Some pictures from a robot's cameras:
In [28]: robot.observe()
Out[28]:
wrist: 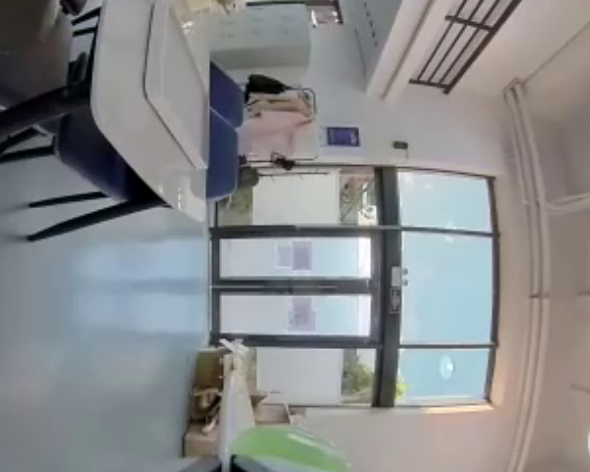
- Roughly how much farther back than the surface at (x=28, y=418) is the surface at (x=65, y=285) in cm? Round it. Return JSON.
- {"result_cm": 41}
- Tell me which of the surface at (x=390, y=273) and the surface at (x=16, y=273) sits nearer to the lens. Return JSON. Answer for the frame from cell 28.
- {"result": "surface at (x=16, y=273)"}
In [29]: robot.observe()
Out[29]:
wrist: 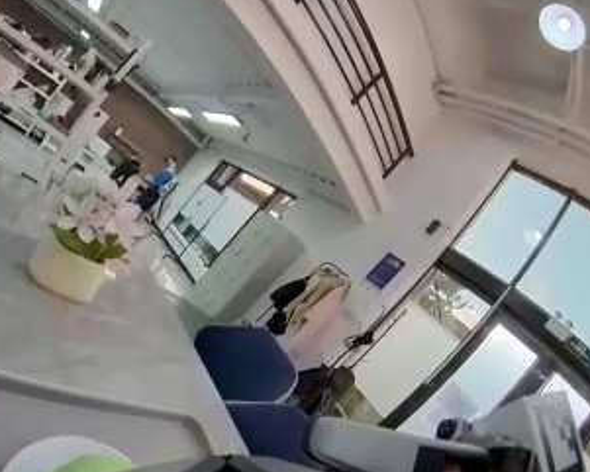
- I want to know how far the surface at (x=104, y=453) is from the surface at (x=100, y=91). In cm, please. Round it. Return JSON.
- {"result_cm": 253}
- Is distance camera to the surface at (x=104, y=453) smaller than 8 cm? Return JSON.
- {"result": false}
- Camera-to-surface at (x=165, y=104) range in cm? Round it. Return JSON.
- {"result_cm": 554}
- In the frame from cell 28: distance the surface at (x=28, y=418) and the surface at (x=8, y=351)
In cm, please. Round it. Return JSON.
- {"result_cm": 30}
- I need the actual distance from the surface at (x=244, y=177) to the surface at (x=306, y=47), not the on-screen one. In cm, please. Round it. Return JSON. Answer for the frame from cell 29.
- {"result_cm": 364}
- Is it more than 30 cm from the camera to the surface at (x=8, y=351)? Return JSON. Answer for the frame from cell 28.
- {"result": true}
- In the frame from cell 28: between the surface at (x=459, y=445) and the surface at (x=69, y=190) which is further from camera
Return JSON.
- {"result": "surface at (x=459, y=445)"}
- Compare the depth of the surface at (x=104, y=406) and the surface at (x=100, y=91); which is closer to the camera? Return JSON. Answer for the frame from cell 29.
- {"result": "surface at (x=104, y=406)"}
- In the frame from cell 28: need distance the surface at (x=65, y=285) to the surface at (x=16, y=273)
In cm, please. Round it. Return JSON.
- {"result_cm": 32}
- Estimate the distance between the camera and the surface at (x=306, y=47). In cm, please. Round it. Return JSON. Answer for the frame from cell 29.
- {"result_cm": 264}
